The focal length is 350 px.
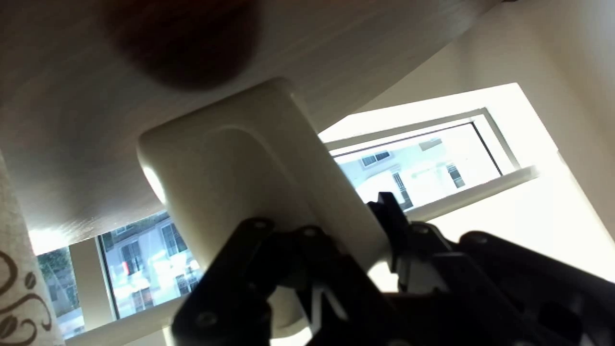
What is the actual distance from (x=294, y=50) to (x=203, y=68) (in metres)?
0.05

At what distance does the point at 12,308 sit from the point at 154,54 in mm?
109

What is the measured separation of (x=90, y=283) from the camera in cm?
74.4

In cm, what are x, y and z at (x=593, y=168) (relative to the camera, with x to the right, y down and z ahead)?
(82.6, -1.7, 102.7)

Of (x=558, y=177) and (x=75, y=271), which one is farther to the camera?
(x=558, y=177)

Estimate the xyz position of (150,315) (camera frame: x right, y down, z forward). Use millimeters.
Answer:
(-282, 251, 626)

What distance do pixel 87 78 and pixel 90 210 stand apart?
0.18 m

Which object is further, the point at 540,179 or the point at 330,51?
the point at 540,179

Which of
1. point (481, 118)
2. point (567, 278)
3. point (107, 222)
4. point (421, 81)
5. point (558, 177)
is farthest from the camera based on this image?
point (481, 118)

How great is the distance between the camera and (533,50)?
1.17m

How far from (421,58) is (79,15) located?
207 millimetres

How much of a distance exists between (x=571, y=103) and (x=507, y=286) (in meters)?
1.29

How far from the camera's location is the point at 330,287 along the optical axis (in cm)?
9.2

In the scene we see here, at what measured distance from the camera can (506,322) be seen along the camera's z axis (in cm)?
7.4

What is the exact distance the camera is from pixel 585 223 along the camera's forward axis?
3.222 ft

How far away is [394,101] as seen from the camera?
2.928ft

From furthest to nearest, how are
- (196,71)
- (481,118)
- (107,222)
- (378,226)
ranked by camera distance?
(481,118), (107,222), (196,71), (378,226)

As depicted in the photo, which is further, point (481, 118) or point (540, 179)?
point (481, 118)

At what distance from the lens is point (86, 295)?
735 millimetres

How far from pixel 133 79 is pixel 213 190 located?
0.224 feet

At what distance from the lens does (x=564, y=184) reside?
1019 mm

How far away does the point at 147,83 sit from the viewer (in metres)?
0.17

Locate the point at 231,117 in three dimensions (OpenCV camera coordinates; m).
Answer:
(-0.033, -0.024, 0.149)
